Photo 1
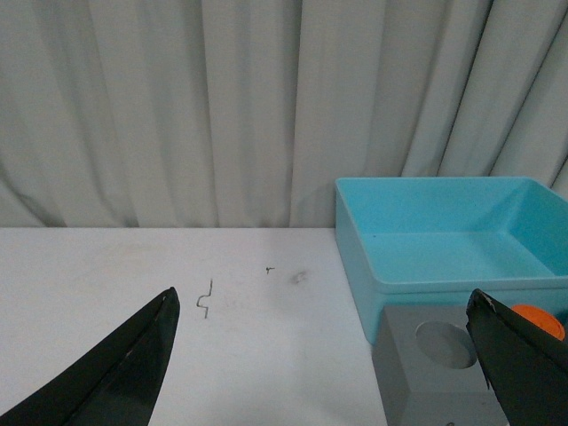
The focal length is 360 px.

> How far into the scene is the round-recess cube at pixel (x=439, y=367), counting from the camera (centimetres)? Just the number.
28.3
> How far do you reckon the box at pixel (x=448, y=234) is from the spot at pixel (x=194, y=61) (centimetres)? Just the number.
46.8
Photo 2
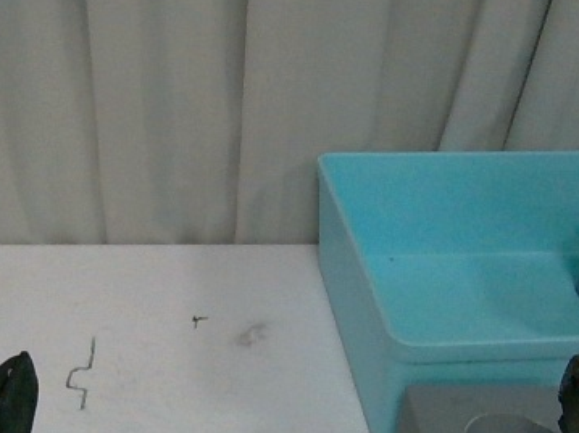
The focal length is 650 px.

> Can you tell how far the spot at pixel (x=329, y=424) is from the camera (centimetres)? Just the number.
42.3
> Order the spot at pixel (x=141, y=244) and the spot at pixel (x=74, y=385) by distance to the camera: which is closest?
spot at pixel (x=74, y=385)
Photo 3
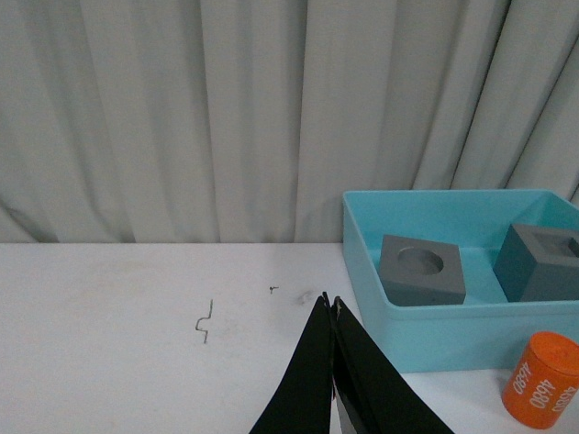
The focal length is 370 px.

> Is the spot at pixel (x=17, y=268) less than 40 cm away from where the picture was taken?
No
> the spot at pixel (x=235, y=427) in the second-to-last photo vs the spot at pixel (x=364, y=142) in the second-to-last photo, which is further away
spot at pixel (x=364, y=142) in the second-to-last photo
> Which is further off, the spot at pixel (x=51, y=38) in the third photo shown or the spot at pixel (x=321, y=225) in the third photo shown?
spot at pixel (x=321, y=225) in the third photo shown
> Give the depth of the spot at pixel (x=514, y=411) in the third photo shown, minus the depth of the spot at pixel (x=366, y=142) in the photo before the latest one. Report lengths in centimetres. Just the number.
-21.2
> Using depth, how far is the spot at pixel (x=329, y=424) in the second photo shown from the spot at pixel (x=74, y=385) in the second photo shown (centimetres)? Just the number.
17.6
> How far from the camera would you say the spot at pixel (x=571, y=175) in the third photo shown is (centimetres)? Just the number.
53.7
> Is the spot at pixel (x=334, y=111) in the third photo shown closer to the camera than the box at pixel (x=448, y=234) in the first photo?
Yes
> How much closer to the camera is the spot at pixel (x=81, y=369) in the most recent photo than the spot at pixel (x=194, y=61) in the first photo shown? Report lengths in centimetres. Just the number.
5.9
